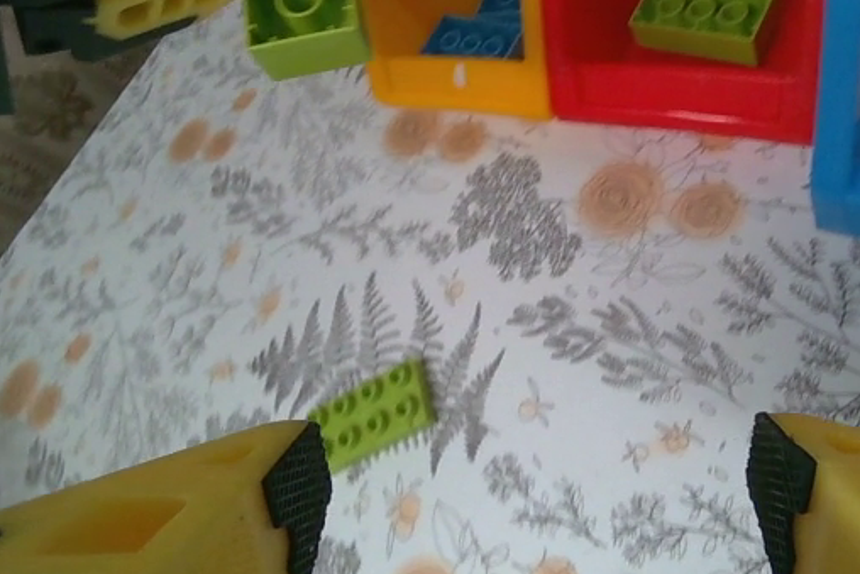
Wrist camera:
(1) What's the left/right, up/down, in/out move that gets the jaws onto the green lego seen at (715, 19)? I need it in millimeters. Format: JSON Positive means right and down and forward.
Solution: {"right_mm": 89, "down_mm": -15, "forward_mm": 249}
(2) How far does the camera sit from the green brick seen at (386, 408)? I need it in millimeters. Format: JSON
Solution: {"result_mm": 301}
(3) To center the gripper on the green brick seen at (386, 408), go left or right? Format: JSON
Solution: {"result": "left"}
